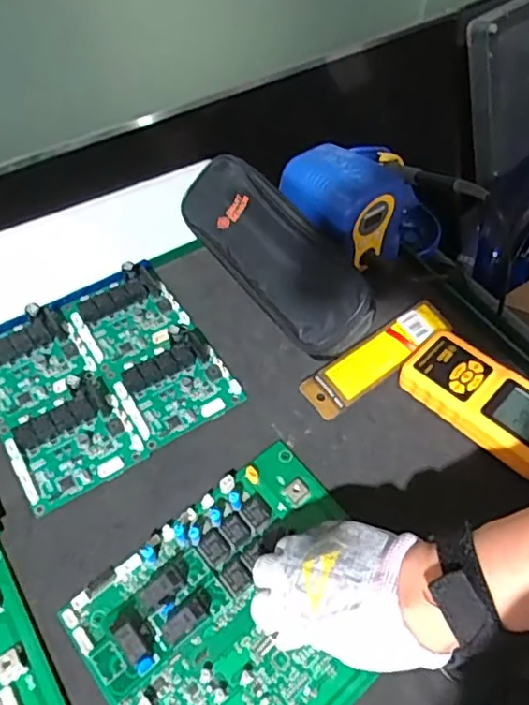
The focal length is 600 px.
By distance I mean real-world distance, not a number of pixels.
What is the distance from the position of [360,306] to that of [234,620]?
257mm

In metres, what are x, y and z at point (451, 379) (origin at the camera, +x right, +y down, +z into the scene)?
(0.162, 0.023, 0.511)

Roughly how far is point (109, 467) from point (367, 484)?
0.683 ft

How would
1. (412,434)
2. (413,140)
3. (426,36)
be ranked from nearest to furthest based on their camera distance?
(412,434) < (426,36) < (413,140)

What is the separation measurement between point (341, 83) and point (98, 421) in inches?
31.21

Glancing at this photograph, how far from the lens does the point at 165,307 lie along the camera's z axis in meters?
0.580

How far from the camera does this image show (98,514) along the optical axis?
18.68 inches

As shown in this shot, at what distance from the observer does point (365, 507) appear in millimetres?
477

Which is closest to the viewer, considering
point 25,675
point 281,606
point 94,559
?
point 281,606

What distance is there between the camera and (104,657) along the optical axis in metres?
0.412

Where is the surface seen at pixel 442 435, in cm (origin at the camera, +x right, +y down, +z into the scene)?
(15.2, 7.1, 50.9)

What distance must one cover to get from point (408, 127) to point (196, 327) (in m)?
0.736

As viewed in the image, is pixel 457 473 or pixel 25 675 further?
pixel 457 473

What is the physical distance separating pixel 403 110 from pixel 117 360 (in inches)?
30.85

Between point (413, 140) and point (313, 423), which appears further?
point (413, 140)

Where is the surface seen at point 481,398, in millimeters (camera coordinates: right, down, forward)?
(183, 38, 499)

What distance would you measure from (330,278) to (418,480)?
18.2 centimetres

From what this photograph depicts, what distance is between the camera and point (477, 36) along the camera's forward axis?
874mm

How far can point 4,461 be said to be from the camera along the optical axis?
494mm

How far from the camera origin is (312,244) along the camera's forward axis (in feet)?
1.724

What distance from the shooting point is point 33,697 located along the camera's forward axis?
405mm

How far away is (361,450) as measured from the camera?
50.0 centimetres

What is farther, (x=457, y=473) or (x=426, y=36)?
(x=426, y=36)
